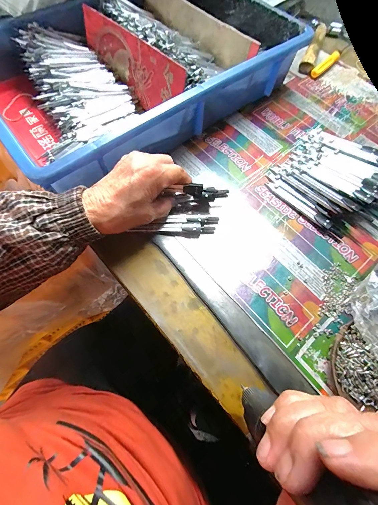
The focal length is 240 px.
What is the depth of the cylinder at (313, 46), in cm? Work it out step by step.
Edge pixels: (325, 24), (301, 74)
True size ~ 10.0 cm
Size in the image = sqrt((325 - 301)**2 + (74 - 24)**2) = 55 px
Depth = focal length * true size / size in the image = 240 * 10.0 / 55 = 43.6 cm
